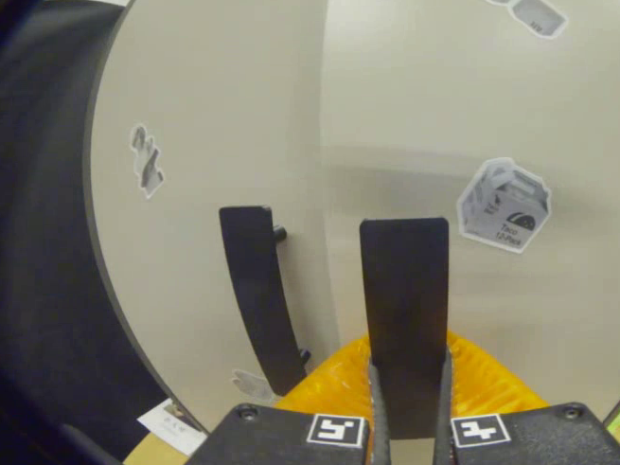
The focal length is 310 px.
Of the surface at (187, 430) and the surface at (290, 253), the one with the larger depth is the surface at (187, 430).
The camera sees the surface at (413, 428) at a depth of 10.1 cm.
The surface at (156, 90) sits 17.5 cm from the camera.
Along the camera's viewing axis, the surface at (486, 21) is 10.2 cm out.
The surface at (164, 259) sits 21.0 cm from the camera.
